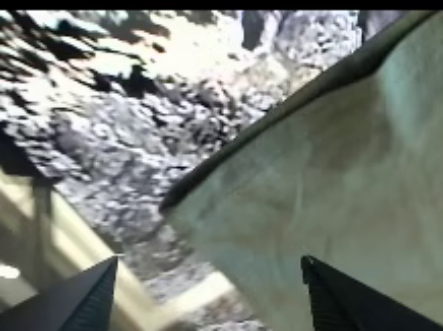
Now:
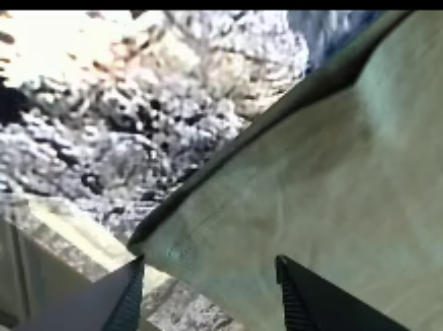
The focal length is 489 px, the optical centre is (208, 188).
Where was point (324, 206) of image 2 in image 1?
[341, 197]
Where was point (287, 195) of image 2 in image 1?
[307, 181]
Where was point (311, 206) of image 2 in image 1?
[329, 195]
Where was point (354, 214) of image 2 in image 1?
[369, 211]
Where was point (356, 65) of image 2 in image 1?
[379, 61]
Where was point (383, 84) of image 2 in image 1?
[403, 82]
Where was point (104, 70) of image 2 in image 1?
moved
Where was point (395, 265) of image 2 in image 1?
[407, 275]
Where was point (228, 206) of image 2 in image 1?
[251, 181]
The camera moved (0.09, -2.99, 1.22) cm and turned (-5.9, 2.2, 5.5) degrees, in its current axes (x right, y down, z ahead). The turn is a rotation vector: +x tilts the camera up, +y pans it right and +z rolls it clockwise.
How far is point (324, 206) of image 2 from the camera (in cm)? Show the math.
In image 1: (341, 197)
Lens distortion: small
Without the rotation = (341, 197) rotated by (5.9, -2.2, -5.5) degrees = (319, 135)
Parallax in y = 135 - 206 = -71 px
Pixels from centre = 135 - 188 = -53 px
Depth = (focal length · move down - pixels from centre · move ahead) / parallax = (489 · (-2.99) - (-53) · 1.22) / (-71) = (-1462.11 - (-64.66)) / (-71) = -1397.45 / (-71) = 19.7 cm
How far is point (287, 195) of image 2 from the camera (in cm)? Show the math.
In image 1: (307, 181)
Lens distortion: small
Without the rotation = (307, 181) rotated by (5.9, -2.2, -5.5) degrees = (285, 122)
Parallax in y = 122 - 195 = -73 px
Pixels from centre = 122 - 188 = -66 px
Depth = (focal length · move down - pixels from centre · move ahead) / parallax = (489 · (-2.99) - (-66) · 1.22) / (-73) = (-1462.11 - (-80.52)) / (-73) = -1381.59 / (-73) = 18.9 cm
